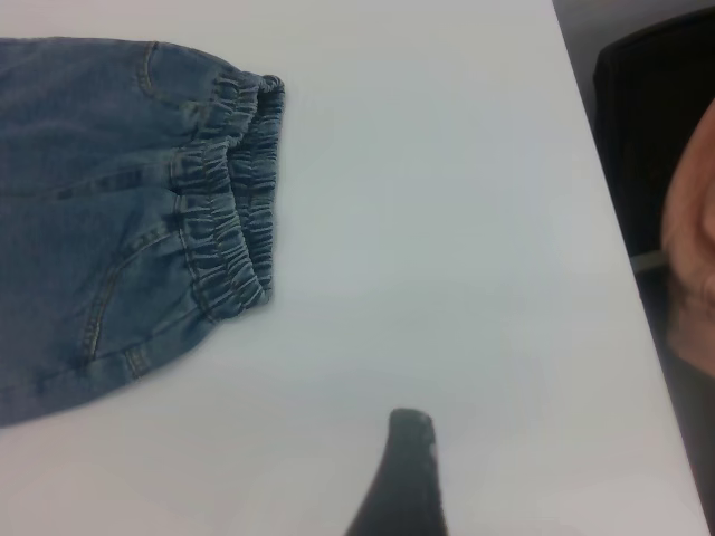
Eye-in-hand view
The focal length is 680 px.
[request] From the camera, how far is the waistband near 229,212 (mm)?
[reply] Roughly 492 mm.
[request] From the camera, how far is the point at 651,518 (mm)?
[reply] Roughly 381 mm.
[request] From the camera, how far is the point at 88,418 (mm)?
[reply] Roughly 441 mm.
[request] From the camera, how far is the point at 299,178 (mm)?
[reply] Roughly 532 mm.
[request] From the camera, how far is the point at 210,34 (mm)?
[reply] Roughly 642 mm.
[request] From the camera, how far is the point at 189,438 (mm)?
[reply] Roughly 429 mm.
